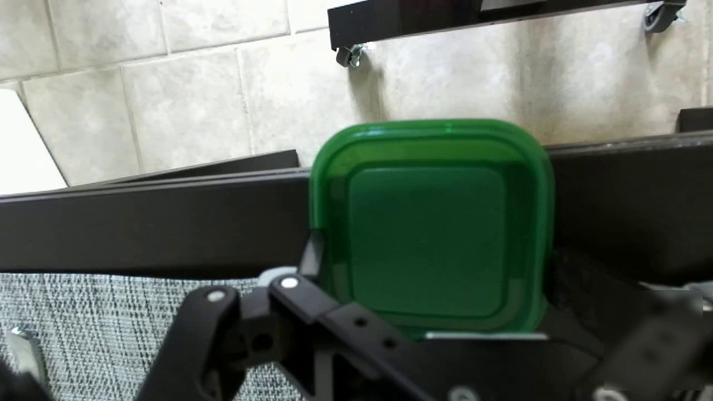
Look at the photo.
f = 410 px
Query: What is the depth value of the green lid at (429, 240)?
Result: 153 mm.
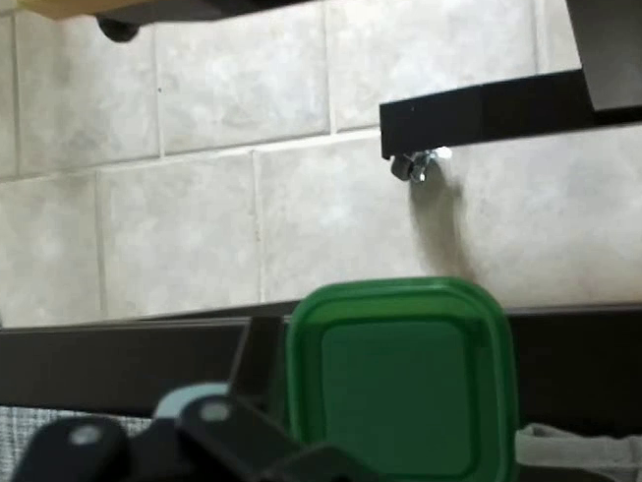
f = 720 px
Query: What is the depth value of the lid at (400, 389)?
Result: 269 mm.
